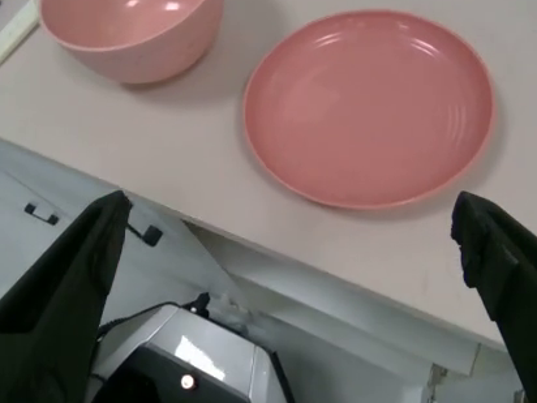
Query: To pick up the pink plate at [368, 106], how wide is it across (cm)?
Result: 17.2 centimetres
